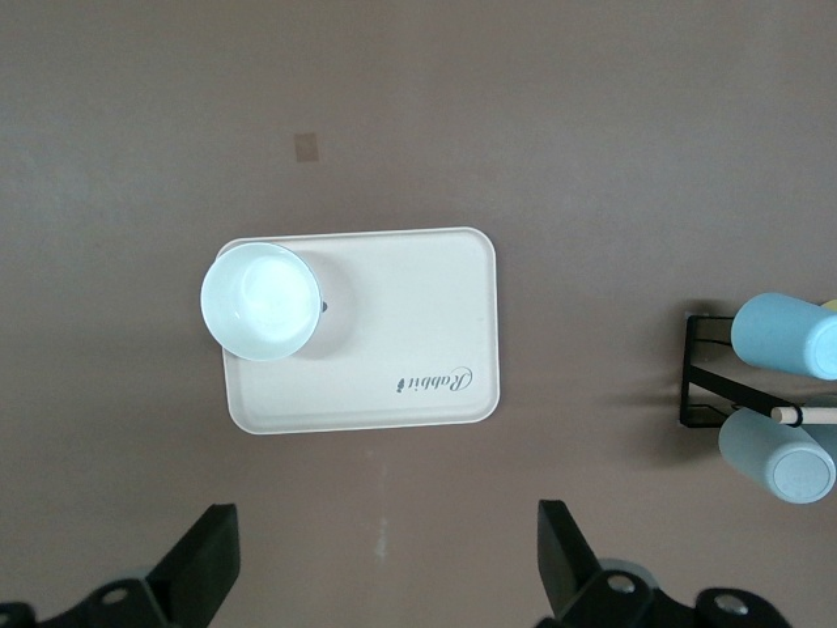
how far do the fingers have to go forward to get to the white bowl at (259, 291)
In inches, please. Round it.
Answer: 15 inches
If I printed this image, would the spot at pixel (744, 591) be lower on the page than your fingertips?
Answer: yes
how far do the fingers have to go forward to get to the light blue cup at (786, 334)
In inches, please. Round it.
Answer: 11 inches
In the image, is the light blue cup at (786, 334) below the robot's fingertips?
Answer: no
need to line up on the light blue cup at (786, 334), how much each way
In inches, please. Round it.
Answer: right 13 inches; up 1 inch
